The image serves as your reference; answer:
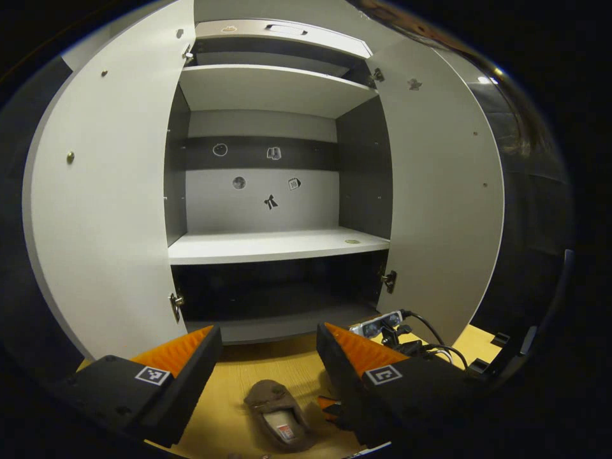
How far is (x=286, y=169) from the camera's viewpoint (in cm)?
60.8

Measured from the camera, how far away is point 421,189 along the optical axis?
1.147ft

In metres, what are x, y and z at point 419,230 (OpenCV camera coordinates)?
(0.225, 0.001, 0.359)

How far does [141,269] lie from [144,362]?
0.546 feet

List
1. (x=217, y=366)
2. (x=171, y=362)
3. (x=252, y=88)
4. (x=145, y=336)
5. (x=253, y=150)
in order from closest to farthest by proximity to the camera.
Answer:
(x=171, y=362), (x=145, y=336), (x=217, y=366), (x=252, y=88), (x=253, y=150)

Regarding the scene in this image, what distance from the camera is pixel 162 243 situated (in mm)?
264

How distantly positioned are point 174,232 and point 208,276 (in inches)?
8.81

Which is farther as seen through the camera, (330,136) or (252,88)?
(330,136)

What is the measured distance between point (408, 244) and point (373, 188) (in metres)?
0.196

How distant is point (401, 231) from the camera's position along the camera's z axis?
40.4cm

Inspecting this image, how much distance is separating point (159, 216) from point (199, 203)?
0.309m

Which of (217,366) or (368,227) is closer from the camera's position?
(217,366)

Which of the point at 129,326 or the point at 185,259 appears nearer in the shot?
the point at 129,326

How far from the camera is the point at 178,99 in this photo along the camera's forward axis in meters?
0.327

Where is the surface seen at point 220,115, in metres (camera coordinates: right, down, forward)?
(-0.251, -0.421, 0.514)

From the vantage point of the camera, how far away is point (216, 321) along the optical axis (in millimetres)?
369

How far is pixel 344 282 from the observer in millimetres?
607

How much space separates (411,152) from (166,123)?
0.475 metres

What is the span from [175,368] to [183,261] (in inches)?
10.49

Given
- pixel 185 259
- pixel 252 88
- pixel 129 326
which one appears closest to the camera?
pixel 129 326

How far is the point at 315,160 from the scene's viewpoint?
2.074 feet

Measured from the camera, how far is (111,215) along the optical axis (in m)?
0.124

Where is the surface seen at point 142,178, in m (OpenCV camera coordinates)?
(-0.203, -0.076, 0.189)
